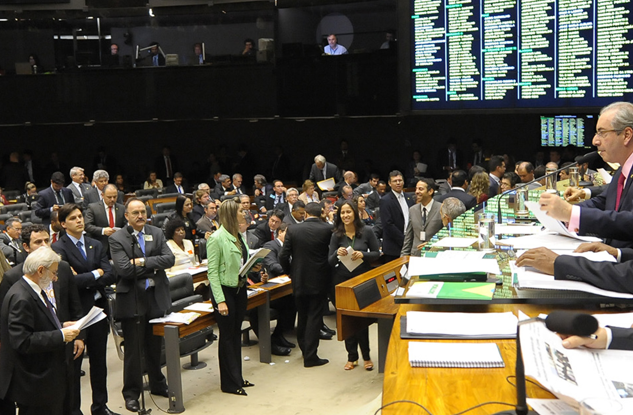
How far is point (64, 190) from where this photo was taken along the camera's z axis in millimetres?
10637

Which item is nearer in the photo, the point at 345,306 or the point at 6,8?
the point at 345,306

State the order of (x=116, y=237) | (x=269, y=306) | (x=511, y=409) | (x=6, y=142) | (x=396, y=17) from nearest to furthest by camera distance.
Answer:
(x=511, y=409)
(x=116, y=237)
(x=269, y=306)
(x=396, y=17)
(x=6, y=142)

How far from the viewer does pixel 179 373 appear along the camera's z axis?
6.48 m

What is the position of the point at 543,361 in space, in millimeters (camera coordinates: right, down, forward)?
(525, 355, 1779)

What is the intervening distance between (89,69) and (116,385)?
11.1 m

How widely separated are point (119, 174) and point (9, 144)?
2875 millimetres

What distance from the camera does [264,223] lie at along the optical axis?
9.31 m

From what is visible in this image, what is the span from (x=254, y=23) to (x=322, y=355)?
11.0 metres

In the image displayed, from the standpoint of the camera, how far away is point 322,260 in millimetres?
7815

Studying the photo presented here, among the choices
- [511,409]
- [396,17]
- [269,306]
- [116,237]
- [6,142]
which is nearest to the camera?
[511,409]

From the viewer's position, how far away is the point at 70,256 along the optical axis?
247 inches

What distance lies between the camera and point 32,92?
16.9m

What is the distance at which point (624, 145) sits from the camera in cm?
329

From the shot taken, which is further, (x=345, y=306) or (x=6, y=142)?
(x=6, y=142)

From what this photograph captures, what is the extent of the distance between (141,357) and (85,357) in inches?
59.3

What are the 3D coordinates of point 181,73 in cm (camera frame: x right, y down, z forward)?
(-296, -295, 1672)

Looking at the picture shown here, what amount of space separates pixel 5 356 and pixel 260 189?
8537 millimetres

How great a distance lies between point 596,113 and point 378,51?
5003 millimetres

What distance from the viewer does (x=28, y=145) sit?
18.2 m

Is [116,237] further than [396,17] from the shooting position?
No

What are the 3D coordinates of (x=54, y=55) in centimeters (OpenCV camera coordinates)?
(-585, -340, 1710)

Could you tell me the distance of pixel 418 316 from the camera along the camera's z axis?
7.91 ft
